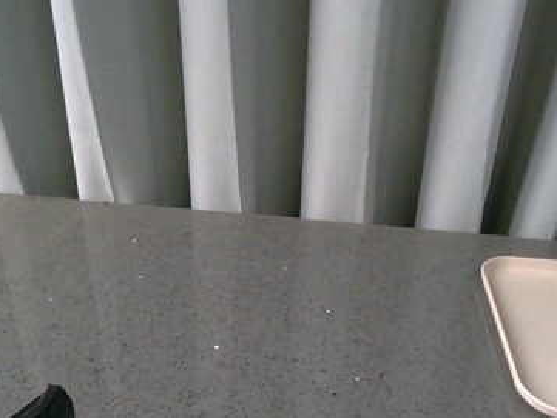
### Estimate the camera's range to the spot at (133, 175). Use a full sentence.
From the lens, the spot at (133, 175) is about 71.1 cm away.

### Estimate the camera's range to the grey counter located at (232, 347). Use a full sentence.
From the lens, the grey counter located at (232, 347) is about 48.6 cm away.

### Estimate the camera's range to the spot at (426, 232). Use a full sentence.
From the lens, the spot at (426, 232) is about 68.6 cm away.

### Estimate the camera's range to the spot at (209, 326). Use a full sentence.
From the lens, the spot at (209, 326) is about 51.1 cm away.

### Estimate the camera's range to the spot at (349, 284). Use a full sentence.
From the lens, the spot at (349, 284) is about 57.9 cm away.

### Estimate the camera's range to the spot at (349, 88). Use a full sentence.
From the lens, the spot at (349, 88) is about 62.2 cm away.

